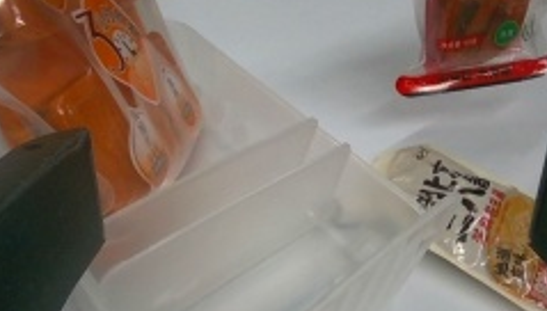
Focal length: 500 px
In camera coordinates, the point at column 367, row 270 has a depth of 15.5 centimetres.
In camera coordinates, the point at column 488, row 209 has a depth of 28.1 centimetres.
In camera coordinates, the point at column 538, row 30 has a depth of 31.2 centimetres.
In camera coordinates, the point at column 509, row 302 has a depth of 25.4 centimetres.
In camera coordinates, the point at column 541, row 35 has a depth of 31.4 centimetres.
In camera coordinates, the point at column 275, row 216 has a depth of 23.2 centimetres.
